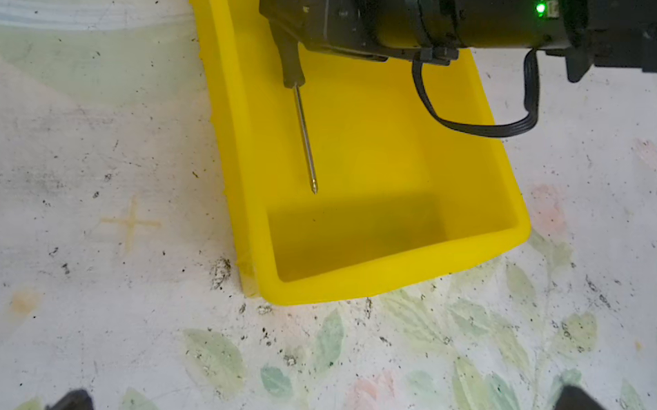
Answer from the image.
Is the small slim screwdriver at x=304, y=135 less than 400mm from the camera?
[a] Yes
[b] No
a
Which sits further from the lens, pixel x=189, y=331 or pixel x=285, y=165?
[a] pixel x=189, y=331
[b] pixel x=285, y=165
b
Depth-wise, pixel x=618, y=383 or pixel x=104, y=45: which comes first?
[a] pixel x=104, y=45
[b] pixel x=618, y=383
a
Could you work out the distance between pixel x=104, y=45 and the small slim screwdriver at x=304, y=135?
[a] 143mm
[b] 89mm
a
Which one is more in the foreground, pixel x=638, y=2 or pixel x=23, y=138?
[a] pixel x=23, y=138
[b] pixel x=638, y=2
b
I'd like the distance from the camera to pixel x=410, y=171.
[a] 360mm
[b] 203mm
a
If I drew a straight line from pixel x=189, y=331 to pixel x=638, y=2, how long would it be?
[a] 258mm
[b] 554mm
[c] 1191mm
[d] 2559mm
a
